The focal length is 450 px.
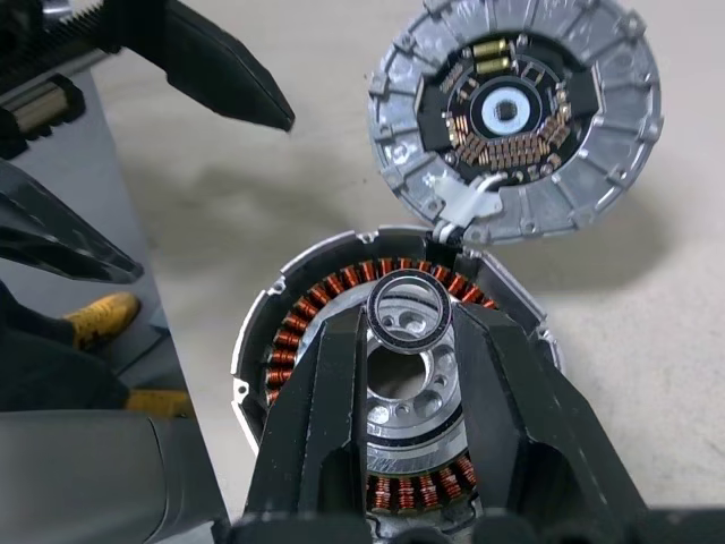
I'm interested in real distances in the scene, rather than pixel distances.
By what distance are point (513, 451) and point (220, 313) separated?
0.131 m

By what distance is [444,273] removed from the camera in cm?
14.3

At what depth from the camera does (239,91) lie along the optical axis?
0.148m

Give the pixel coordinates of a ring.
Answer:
[410, 312]

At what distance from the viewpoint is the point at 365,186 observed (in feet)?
0.640

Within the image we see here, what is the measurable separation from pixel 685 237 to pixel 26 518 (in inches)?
12.79

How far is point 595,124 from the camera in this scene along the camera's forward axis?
137mm

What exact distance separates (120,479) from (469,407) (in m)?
0.264

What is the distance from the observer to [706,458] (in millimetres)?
135

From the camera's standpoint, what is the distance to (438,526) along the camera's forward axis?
0.116 meters

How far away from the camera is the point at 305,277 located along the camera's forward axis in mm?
144

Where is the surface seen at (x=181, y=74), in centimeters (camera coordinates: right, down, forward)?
(-6.1, -7.1, 15.2)

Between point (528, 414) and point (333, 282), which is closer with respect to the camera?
point (528, 414)

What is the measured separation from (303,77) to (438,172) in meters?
0.128

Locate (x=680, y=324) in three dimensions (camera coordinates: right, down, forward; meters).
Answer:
(0.113, 0.016, 0.156)

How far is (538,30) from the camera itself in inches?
5.54

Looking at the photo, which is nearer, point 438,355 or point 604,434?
point 604,434

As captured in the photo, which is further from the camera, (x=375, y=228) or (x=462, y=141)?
(x=375, y=228)
